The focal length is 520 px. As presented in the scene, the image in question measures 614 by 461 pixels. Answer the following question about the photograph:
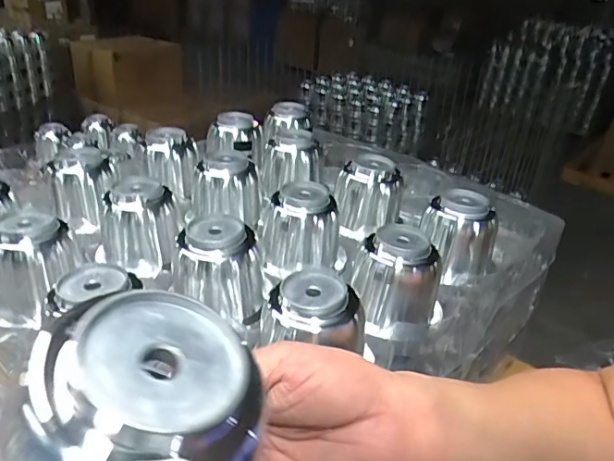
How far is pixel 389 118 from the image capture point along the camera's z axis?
2864 millimetres

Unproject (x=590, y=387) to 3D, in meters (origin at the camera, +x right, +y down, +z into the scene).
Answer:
(0.169, 0.093, 0.315)

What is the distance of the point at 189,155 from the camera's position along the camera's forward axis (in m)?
0.630

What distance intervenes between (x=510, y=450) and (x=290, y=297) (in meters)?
0.163

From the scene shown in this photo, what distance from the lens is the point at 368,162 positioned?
57.8cm

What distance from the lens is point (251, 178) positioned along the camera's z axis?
0.568 meters

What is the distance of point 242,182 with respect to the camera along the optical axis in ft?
1.830

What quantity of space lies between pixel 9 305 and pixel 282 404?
0.991 ft

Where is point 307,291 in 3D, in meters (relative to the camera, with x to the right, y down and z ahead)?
(0.000, 0.042, 0.361)

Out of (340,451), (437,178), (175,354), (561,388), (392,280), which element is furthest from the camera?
(437,178)

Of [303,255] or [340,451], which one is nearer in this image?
[340,451]

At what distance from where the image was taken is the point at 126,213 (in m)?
0.465

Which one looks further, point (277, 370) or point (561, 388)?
point (561, 388)

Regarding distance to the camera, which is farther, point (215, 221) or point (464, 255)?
point (464, 255)

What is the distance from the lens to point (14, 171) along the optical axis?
1067 mm

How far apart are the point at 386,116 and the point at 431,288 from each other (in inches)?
99.51

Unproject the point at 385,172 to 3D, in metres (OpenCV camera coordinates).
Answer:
(0.083, -0.061, 0.557)

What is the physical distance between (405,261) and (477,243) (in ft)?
0.381

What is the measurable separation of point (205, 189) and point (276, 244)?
110 mm

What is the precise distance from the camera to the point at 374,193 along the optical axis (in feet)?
1.842

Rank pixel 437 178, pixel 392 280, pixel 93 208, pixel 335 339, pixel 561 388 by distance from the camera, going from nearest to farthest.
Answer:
pixel 561 388 < pixel 335 339 < pixel 392 280 < pixel 93 208 < pixel 437 178

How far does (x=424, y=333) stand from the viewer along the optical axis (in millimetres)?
426

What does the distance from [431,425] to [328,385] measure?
47 millimetres
